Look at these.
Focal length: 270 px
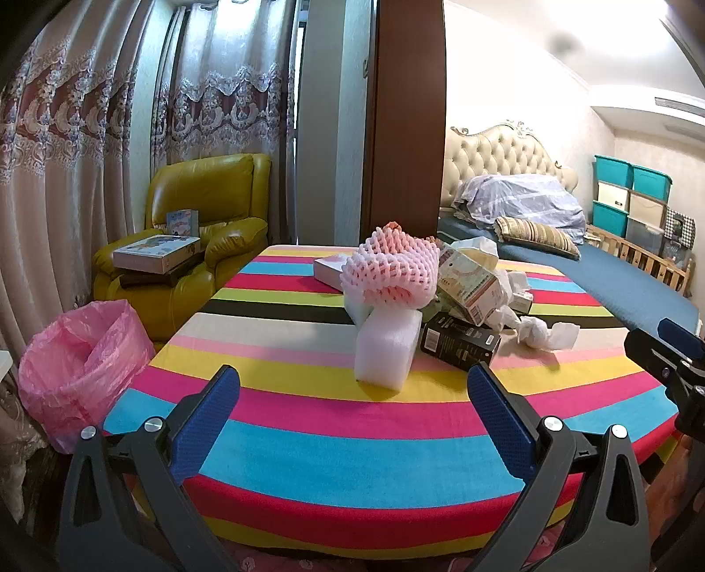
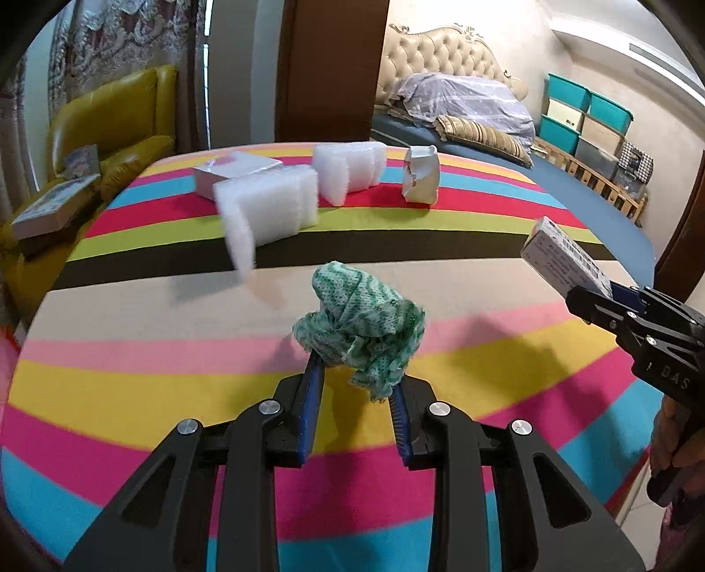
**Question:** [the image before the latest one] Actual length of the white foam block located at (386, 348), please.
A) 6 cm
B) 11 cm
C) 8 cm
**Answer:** C

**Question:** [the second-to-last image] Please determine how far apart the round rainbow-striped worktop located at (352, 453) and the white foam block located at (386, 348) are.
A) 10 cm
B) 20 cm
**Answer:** A

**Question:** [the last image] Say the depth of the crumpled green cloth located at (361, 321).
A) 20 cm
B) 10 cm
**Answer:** B

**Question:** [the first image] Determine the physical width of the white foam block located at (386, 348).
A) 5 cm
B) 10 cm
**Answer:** A

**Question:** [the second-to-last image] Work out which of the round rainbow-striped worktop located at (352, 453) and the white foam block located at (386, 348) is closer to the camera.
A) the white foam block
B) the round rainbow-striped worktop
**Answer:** B

